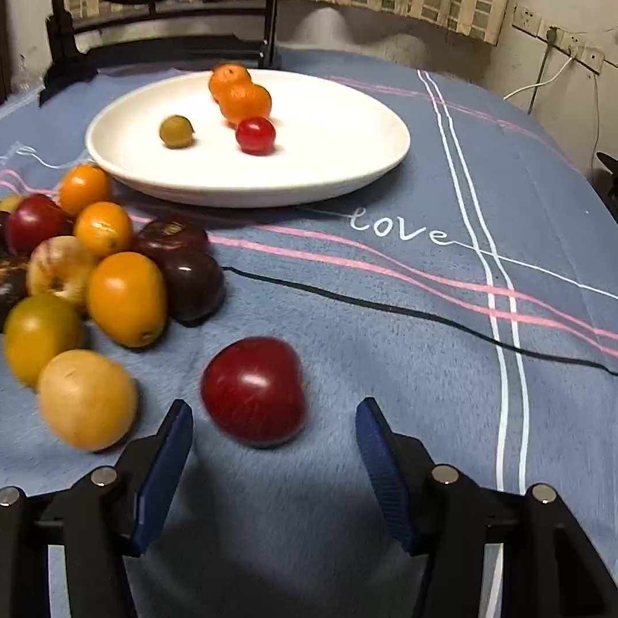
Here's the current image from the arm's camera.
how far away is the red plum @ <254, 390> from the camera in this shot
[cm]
11

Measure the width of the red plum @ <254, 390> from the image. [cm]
4

